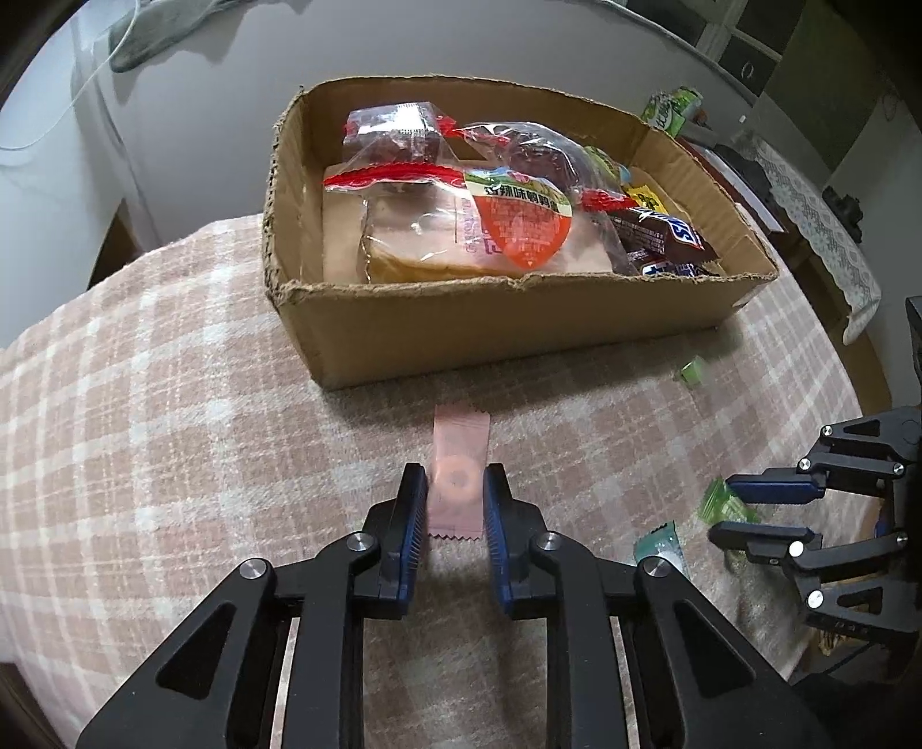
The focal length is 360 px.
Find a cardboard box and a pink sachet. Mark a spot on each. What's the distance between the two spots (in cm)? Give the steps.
Cardboard box: at (497, 329), depth ≈ 11.4 cm
Pink sachet: at (459, 479), depth ≈ 12.7 cm
Offset across the image ≈ 5.4 cm
Depth offset = 12.7 - 11.4 = 1.3 cm
Straight-line distance = √(offset across the image² + depth offset²) = √(5.4² + 1.3²) = 5.6 cm
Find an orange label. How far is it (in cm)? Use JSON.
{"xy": [521, 222], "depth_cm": 10.4}
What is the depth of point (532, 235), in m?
0.105
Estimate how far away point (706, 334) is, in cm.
18.5
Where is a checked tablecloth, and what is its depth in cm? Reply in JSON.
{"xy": [173, 415], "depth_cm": 11.6}
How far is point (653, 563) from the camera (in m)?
0.065
